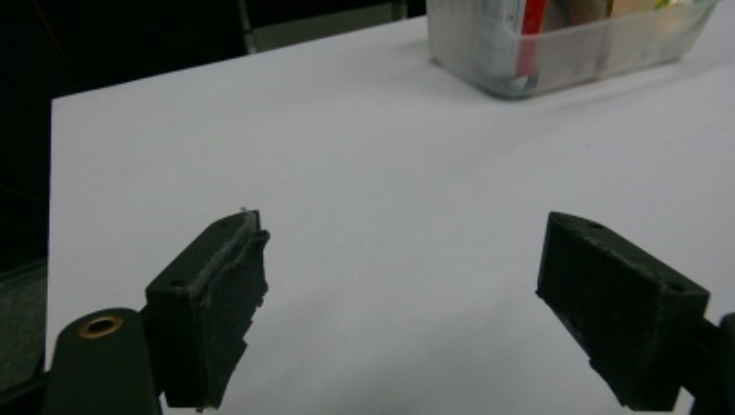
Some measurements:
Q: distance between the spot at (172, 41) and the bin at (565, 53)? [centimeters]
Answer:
140.2 centimeters
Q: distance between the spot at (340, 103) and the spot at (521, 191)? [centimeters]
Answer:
16.6 centimeters
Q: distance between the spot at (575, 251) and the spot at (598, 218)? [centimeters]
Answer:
13.9 centimeters
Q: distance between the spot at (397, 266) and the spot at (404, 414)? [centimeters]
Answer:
6.6 centimeters
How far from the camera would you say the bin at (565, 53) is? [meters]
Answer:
0.294 meters
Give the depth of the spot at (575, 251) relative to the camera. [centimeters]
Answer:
8.6 centimeters
